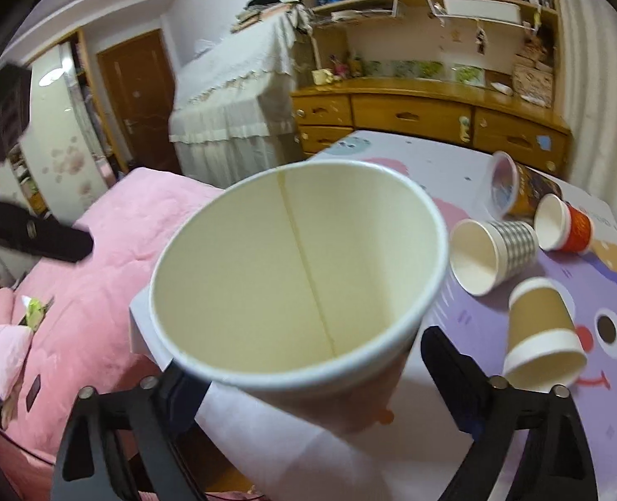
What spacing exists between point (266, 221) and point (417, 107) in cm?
104.4

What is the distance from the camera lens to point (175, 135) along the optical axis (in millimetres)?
2188

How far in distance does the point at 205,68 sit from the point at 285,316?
94.38 inches

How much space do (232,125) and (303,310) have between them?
1.762m

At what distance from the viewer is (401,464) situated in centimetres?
13.7

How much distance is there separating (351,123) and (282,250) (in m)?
1.212

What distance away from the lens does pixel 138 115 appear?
101.07 inches

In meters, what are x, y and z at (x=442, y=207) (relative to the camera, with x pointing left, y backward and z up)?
(-0.203, -0.349, 0.068)

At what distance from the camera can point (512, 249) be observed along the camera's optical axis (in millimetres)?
204

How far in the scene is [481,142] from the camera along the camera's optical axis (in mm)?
756

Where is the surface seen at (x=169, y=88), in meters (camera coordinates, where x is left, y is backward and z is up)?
(1.983, -2.688, 2.294)

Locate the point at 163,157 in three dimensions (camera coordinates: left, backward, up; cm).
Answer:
(207.7, -306.0, 134.2)

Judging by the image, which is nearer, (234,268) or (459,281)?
(234,268)

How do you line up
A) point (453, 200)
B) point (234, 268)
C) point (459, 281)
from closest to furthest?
point (234, 268) → point (459, 281) → point (453, 200)

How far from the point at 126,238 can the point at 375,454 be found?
1.051 m

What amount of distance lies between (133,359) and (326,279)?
627 mm

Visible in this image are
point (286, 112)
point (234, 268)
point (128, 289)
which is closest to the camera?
point (234, 268)

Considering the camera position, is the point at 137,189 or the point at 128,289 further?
the point at 137,189

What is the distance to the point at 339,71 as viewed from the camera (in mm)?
1401

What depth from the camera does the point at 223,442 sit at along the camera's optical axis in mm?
176

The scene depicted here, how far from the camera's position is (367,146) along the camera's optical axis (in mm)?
577

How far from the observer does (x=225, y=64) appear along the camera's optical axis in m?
1.480

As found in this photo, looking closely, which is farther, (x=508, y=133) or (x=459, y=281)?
(x=508, y=133)
